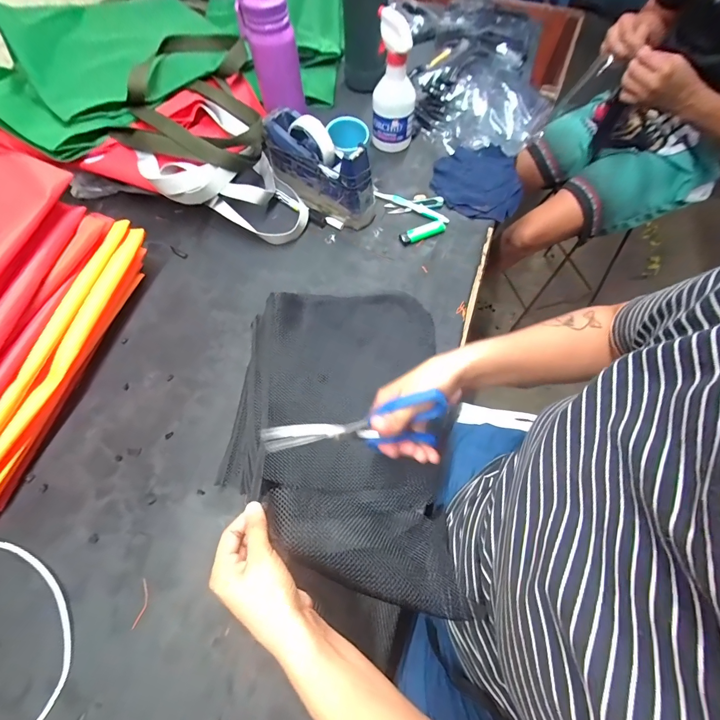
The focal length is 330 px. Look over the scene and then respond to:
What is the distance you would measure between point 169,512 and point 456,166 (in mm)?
741

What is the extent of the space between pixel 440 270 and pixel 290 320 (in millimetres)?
255

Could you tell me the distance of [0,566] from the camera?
372 mm

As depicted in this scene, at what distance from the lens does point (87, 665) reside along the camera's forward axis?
337 millimetres

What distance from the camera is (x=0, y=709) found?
0.325m

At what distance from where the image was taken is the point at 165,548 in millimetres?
381

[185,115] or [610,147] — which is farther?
[610,147]

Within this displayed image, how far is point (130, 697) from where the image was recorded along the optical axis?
0.328 metres

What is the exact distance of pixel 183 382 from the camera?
0.466 metres

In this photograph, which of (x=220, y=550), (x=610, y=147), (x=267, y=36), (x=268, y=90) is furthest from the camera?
(x=610, y=147)

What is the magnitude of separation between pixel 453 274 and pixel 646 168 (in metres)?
0.696

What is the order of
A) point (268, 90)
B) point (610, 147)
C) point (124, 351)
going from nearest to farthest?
point (124, 351), point (268, 90), point (610, 147)

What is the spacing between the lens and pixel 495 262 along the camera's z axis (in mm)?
1071

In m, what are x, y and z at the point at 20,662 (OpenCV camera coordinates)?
(-0.351, 0.312, 0.342)

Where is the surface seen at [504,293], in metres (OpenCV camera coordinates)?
(0.664, -0.305, 1.521)

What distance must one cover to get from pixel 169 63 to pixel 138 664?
922mm

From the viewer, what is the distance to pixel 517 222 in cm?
89.2

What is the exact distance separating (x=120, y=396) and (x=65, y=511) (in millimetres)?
147

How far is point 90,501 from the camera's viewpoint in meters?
0.403

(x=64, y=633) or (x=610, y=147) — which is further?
(x=610, y=147)

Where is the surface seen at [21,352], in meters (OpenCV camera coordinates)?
(-0.408, -0.009, 0.399)

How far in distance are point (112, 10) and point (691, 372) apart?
3.907 feet

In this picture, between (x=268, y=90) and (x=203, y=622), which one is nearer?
(x=203, y=622)
